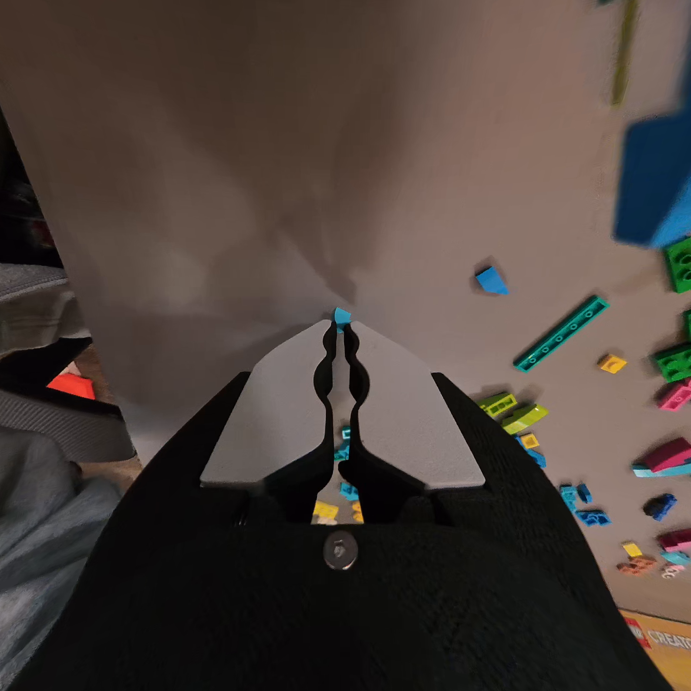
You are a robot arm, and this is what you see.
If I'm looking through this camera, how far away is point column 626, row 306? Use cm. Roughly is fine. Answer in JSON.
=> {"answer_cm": 14}
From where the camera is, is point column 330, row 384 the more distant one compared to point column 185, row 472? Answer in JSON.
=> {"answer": true}
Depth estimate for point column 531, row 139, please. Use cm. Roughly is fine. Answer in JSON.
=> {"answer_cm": 11}
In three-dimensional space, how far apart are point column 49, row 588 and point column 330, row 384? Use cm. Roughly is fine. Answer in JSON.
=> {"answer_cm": 16}
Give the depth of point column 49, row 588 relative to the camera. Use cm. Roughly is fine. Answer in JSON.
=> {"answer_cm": 13}
